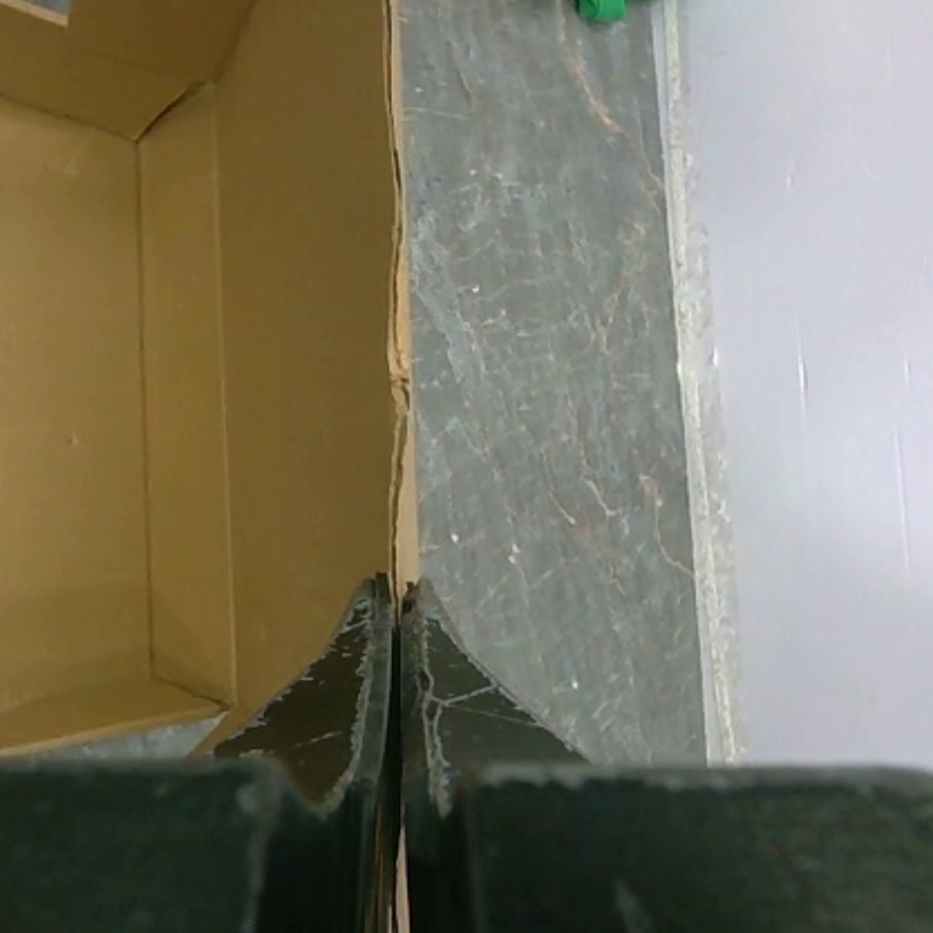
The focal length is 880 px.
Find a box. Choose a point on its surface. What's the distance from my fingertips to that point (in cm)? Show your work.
Where the fingertips would meet: at (398, 600), depth ≈ 14.9 cm
Box: at (48, 441), depth ≈ 35.2 cm
Forward = object depth - fingertip depth = 35.2 - 14.9 = 20.3 cm
Right of the fingertips ≈ -14.4 cm
Down from the fingertips ≈ -4.1 cm
Straight-line distance = √(forward² + right² + down²) = √(20.3² + (-14.4)² + (-4.1)²) = 25.2 cm
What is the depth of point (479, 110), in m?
0.540
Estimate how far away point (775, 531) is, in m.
0.651
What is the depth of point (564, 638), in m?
0.584
